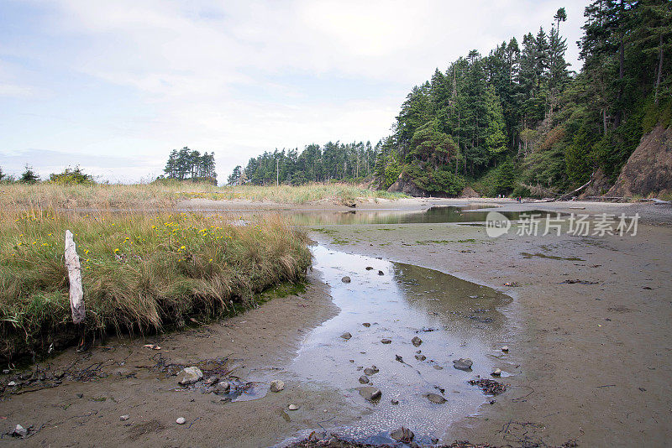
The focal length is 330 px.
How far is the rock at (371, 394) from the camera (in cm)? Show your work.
Edges: (358, 390), (381, 396)
Physical size ≈ 22.2 cm
Size in the image = sqrt((381 - 358)^2 + (396 - 390)^2) = 24 px
Distance = focal length * physical size / size in the image = 330 * 22.2 / 24 = 305.2 cm
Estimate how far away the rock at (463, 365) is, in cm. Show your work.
Edges: (452, 363), (473, 364)
Physical size ≈ 22.5 cm
Size in the image = sqrt((473 - 452)^2 + (364 - 363)^2) = 21 px
Distance = focal length * physical size / size in the image = 330 * 22.5 / 21 = 353.6 cm
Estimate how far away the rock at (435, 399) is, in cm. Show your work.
Edges: (424, 396), (447, 401)
Physical size ≈ 21.0 cm
Size in the image = sqrt((447 - 424)^2 + (401 - 396)^2) = 24 px
Distance = focal length * physical size / size in the image = 330 * 21.0 / 24 = 288.8 cm
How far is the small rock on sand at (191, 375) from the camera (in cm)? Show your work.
Edges: (177, 375), (203, 375)
Physical size ≈ 25.9 cm
Size in the image = 203 - 177 = 26 px
Distance = focal length * physical size / size in the image = 330 * 25.9 / 26 = 328.7 cm
